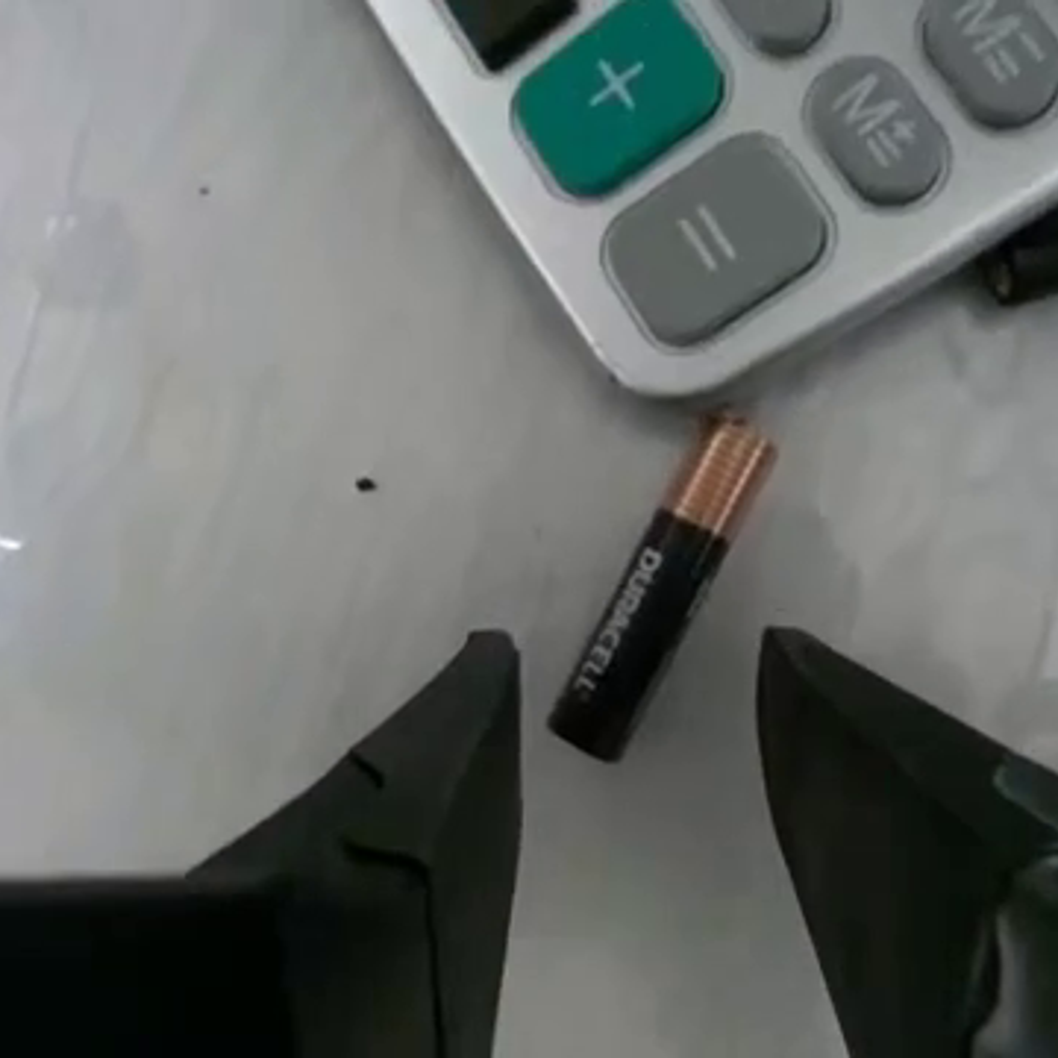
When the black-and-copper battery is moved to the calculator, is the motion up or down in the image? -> Up.
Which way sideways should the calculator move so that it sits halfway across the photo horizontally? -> Left.
